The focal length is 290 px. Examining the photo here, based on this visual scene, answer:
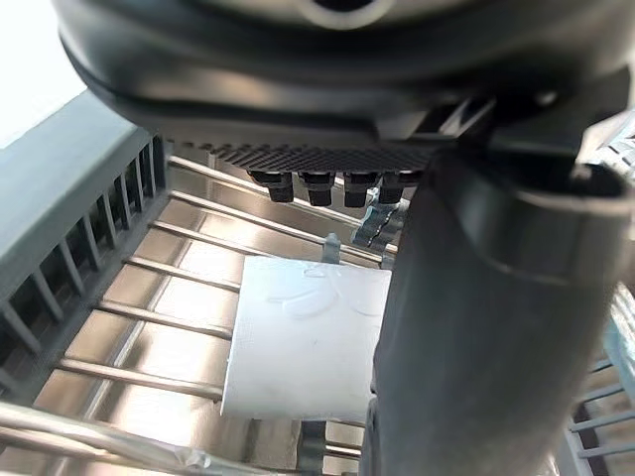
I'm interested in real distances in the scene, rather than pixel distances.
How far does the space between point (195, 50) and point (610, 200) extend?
0.059 metres

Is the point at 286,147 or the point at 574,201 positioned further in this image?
the point at 286,147

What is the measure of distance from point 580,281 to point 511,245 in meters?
0.011

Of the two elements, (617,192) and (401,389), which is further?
(401,389)

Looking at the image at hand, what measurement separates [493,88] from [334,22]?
0.024 m

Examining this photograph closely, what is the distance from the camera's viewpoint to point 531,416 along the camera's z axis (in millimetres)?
51

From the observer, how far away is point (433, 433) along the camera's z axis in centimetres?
5.9

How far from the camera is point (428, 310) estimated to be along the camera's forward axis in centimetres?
5.3

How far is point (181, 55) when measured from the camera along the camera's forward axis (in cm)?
4.0

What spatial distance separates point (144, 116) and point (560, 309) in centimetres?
7.2

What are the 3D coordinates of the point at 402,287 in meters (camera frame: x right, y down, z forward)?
(0.014, 0.007, 0.059)

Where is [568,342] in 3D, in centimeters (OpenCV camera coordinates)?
(3.6, 1.4, 4.5)

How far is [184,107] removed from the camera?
0.156 feet

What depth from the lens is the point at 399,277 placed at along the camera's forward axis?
6.0 centimetres

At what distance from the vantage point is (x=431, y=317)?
2.09 inches

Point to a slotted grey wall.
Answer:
(70, 268)

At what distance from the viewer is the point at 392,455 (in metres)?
0.072
